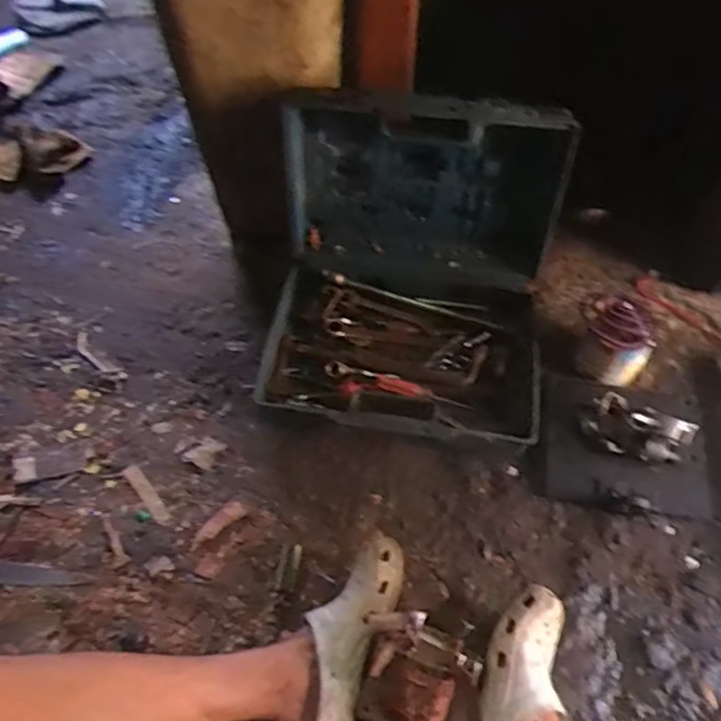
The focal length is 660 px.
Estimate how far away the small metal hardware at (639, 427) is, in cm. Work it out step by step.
Opposite edges: (581, 406), (687, 447)
True size ≈ 16.9 cm
Apparent size = sqrt((687 - 581)^2 + (447 - 406)^2) = 114 px
Distance = focal length * true size / apparent size = 660 * 16.9 / 114 = 97.8 cm
